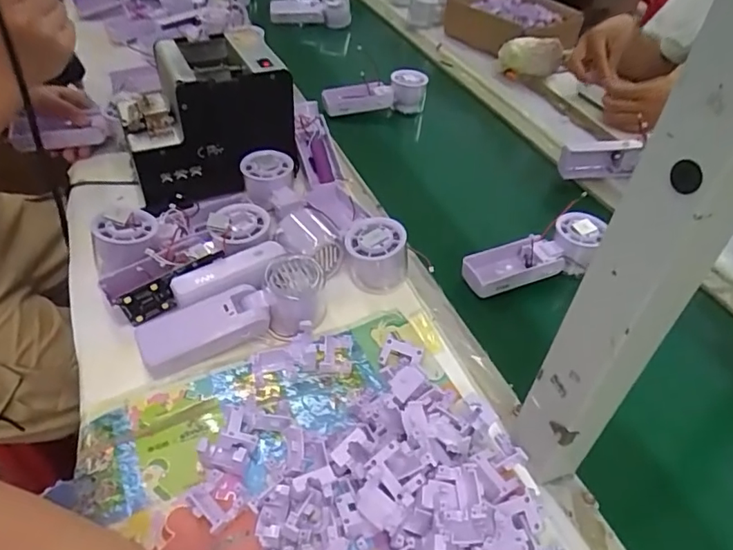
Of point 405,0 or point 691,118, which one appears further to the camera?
point 405,0

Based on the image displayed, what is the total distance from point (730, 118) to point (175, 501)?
1.301ft

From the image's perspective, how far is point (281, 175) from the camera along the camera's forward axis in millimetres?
606

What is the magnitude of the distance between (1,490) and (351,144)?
683 millimetres

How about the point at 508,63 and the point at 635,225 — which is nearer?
the point at 635,225

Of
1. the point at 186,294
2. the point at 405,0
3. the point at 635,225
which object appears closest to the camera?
the point at 635,225

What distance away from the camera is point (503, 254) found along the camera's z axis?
1.955 ft

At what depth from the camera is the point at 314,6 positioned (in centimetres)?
125.7

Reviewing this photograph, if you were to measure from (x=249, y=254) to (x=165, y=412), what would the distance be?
159mm

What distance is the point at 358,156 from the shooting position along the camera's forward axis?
908 mm

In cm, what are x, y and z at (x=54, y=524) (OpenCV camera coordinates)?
(-18.8, 15.0, 32.4)

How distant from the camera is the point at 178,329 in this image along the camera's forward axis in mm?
472

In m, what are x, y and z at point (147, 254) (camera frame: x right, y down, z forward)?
(-0.207, -0.019, 0.507)

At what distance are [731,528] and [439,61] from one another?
3.021ft

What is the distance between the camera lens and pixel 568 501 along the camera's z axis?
405 millimetres

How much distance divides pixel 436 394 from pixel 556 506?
0.118 metres

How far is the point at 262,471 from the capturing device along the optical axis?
0.400 metres

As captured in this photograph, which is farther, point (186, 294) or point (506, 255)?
point (506, 255)

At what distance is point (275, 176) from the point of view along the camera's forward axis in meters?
0.603

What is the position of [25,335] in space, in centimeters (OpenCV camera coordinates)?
(-45.5, 8.1, 71.9)

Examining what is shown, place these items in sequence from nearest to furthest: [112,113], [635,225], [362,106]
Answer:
[635,225]
[112,113]
[362,106]

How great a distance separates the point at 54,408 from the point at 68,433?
0.053 meters

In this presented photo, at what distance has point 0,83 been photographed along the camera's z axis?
0.536 metres
